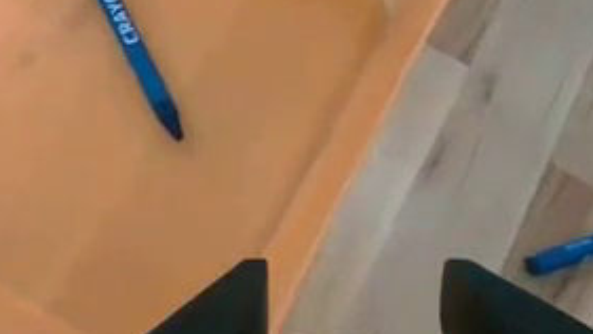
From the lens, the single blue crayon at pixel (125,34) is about 24.9cm away.
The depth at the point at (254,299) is 8.9cm.
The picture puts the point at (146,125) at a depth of 24.8cm.
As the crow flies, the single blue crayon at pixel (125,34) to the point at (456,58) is 12.8cm.
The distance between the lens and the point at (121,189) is 24.1cm.
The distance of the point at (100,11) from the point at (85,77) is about 2.6cm.
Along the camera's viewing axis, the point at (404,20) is 27.3cm out.
